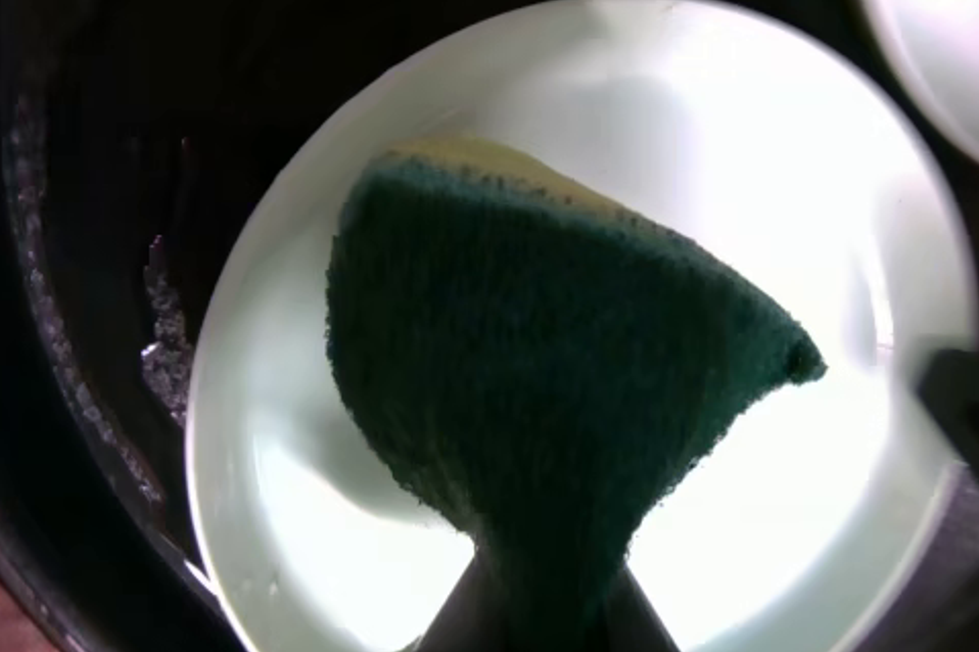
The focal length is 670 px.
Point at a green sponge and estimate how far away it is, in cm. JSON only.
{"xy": [556, 350], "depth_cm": 7.4}
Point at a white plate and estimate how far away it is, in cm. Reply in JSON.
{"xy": [667, 95], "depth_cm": 15.0}
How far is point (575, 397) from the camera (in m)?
0.074
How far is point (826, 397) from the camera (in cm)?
18.3
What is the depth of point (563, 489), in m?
0.075
